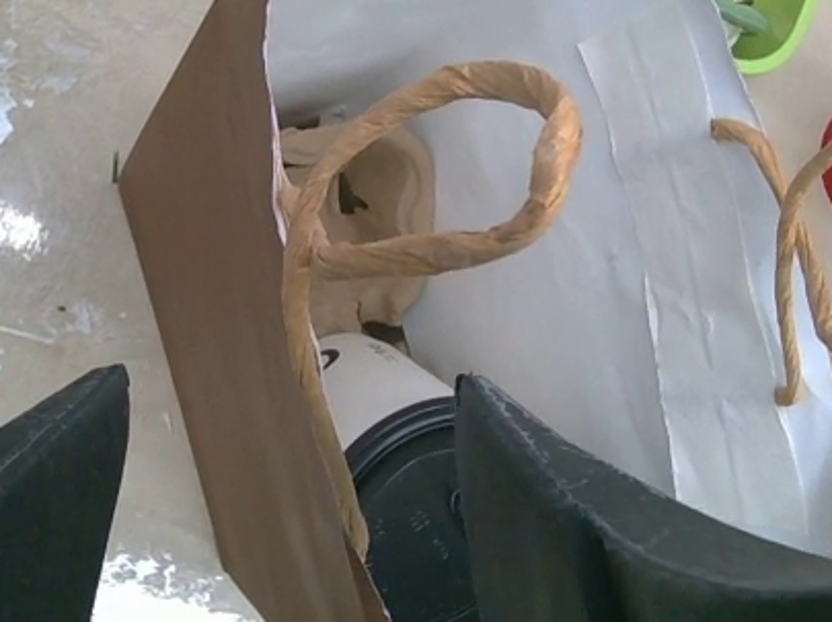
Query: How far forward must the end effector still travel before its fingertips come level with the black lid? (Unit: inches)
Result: 1.4 inches.
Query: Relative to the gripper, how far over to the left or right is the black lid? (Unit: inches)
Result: Right 1.2 inches.
